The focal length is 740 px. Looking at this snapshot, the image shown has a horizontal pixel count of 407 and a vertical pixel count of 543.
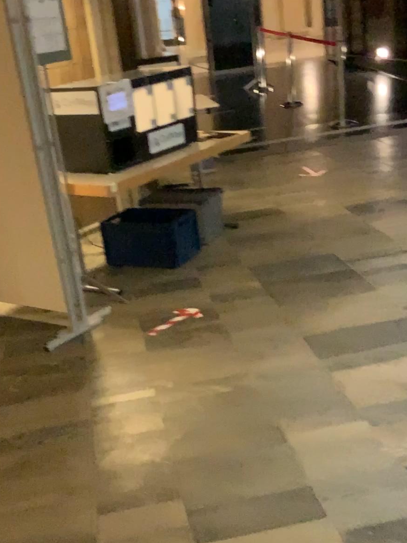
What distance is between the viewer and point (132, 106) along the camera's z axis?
4811mm

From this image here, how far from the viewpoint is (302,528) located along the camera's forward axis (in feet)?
7.72

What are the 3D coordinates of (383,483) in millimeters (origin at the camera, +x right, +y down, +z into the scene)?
(620, 731, 2522)

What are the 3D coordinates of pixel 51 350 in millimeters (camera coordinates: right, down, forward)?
(-806, 422, 3928)

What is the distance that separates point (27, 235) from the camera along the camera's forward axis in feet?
13.5

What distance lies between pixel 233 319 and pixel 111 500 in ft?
5.36

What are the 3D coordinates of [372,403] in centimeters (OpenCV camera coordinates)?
(70, 54, 304)

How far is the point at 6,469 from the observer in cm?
289

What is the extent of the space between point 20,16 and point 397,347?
2.43 meters

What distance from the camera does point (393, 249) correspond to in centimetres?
483

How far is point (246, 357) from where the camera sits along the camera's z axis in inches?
141

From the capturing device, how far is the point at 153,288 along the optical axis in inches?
185

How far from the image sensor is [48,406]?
11.0 ft

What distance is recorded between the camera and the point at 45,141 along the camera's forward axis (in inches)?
153
